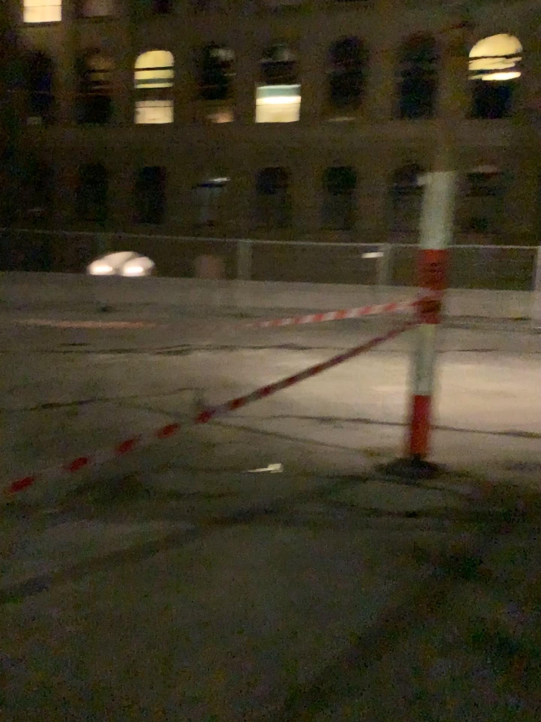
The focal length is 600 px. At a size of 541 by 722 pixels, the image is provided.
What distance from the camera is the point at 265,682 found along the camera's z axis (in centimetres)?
198

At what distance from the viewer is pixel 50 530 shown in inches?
121

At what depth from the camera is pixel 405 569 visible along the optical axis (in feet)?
8.94

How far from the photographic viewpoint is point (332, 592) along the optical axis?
253 centimetres

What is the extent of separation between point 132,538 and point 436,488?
1885mm

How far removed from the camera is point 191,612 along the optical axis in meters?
2.38

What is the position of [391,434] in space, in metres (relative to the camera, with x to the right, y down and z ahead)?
(0.98, 0.65, 4.81)

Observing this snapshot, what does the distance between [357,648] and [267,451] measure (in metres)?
2.26

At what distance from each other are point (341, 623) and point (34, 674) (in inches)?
43.5

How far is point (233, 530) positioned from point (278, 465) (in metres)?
1.01

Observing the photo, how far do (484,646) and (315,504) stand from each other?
1372 millimetres

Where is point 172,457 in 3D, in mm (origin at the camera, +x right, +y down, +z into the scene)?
(-684, 728, 4211)

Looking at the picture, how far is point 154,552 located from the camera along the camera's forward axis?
2855 mm

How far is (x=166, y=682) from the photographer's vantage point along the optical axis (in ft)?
6.50

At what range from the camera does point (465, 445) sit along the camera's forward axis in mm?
4613

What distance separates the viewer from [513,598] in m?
2.50

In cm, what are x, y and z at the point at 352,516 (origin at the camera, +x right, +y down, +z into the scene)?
(46, 90, 330)
